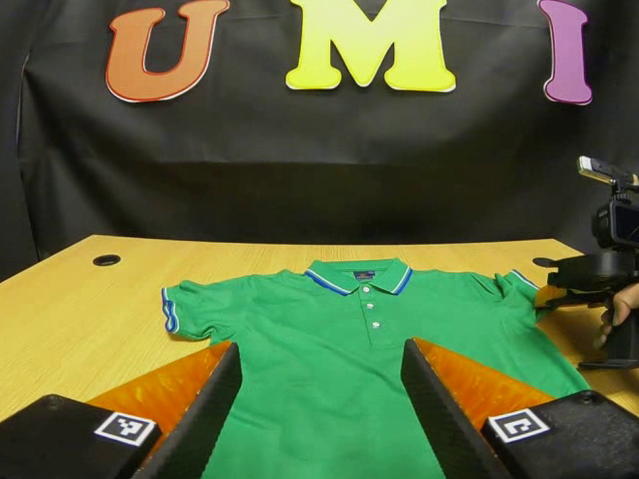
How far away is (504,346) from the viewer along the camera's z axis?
269mm

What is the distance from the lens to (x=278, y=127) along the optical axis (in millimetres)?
539

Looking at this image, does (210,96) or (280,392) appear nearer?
(280,392)

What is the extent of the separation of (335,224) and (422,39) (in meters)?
0.47

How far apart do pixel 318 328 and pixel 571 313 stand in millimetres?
339

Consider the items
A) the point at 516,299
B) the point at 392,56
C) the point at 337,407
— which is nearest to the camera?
the point at 337,407

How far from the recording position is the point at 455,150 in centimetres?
53.6

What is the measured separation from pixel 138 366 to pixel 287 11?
70.2 centimetres

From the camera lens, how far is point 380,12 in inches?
17.62

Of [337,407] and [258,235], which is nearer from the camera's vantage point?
[337,407]

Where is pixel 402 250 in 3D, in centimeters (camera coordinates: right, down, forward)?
(15.0, 2.4, 54.9)

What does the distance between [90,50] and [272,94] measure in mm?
514

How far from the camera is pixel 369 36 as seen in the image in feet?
1.54

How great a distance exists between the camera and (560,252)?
48.5 centimetres

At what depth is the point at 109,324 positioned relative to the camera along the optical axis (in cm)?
31.2

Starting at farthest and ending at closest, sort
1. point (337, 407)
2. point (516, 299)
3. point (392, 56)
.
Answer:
point (392, 56) > point (516, 299) > point (337, 407)

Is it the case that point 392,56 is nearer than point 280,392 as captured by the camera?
No

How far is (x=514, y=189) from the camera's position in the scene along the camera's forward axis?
0.57 metres

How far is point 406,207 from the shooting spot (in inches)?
23.27

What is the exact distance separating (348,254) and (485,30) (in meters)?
0.60

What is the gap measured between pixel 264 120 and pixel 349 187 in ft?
0.72

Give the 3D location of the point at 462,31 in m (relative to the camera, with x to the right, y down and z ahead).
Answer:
(0.294, -0.473, 0.447)

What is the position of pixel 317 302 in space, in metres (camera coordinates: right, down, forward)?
(-0.003, 0.091, 0.385)
